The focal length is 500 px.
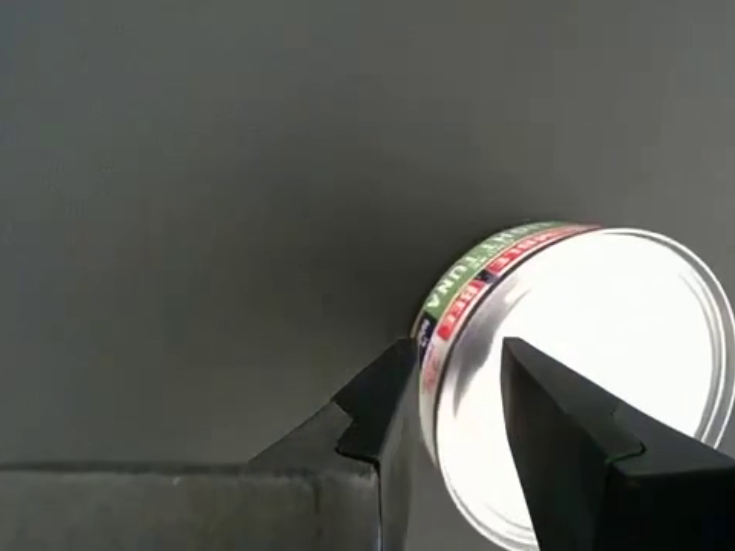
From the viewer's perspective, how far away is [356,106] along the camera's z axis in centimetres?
12.3

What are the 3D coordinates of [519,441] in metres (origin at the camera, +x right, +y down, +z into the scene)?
(0.028, 0.030, 0.088)

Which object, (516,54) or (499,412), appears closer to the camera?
(499,412)

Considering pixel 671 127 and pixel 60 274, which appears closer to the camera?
pixel 60 274

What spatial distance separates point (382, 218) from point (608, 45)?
0.082m

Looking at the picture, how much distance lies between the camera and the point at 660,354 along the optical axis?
0.116m

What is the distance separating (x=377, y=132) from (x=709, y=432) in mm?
117

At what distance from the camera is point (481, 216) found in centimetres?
13.6

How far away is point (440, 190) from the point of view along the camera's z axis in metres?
0.132

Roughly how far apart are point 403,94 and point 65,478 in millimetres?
111

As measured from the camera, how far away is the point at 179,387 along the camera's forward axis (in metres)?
0.127

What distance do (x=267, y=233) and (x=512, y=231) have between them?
0.063 metres

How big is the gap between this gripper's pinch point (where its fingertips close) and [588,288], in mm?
35

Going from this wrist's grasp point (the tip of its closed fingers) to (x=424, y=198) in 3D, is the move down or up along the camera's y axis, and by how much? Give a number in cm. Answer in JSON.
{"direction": "up", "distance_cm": 4.1}

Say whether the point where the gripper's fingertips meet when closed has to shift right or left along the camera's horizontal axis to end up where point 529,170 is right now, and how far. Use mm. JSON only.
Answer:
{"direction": "right", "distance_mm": 26}

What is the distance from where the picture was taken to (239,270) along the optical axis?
0.125 metres

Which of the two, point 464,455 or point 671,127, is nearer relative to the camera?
point 464,455

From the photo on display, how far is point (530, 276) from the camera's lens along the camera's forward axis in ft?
0.345

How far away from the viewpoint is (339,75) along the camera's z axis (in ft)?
0.398

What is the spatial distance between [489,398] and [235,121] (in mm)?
86

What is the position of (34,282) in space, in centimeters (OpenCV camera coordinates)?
(-7.4, 0.2, 11.6)

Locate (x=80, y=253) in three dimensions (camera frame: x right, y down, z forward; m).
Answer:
(-0.064, -0.005, 0.117)

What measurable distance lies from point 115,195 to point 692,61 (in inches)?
6.43

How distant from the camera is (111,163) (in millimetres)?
115

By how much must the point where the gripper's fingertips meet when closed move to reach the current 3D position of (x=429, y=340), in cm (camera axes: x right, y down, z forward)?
(-0.5, -0.5, 0.6)
